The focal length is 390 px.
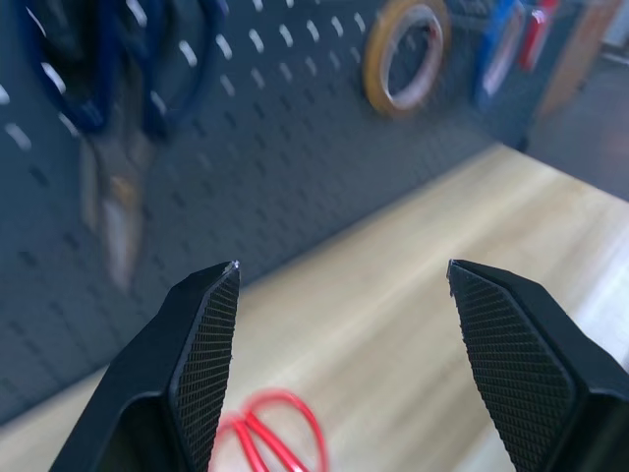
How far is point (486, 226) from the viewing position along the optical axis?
1.610ft

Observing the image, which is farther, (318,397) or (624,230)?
(624,230)

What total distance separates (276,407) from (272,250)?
15.3 cm

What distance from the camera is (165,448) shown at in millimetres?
62

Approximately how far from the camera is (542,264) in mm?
448

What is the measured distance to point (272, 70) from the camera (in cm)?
25.9

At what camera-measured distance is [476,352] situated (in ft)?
0.302

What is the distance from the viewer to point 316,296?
0.387 meters

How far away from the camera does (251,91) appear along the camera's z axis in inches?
10.16

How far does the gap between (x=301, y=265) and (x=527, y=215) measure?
12.60 inches

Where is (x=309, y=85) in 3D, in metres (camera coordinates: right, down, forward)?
(-0.003, -0.114, 0.289)

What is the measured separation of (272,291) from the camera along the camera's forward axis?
38.8cm

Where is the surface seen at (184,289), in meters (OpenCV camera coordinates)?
(-0.028, 0.011, 0.082)

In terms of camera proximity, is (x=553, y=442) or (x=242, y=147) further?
(x=242, y=147)

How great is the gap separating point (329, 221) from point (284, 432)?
0.738 ft

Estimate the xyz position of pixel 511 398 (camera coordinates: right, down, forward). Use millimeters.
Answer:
(39, 32, 75)

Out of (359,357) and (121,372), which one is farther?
(359,357)

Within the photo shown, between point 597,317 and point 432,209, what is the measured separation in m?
0.214

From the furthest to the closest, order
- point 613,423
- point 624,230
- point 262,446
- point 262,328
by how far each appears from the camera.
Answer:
point 624,230 → point 262,328 → point 262,446 → point 613,423

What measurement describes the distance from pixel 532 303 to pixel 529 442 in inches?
1.00

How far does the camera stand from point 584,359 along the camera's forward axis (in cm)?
6.2

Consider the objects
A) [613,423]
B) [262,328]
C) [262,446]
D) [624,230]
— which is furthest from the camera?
[624,230]

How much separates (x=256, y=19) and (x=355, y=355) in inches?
10.67
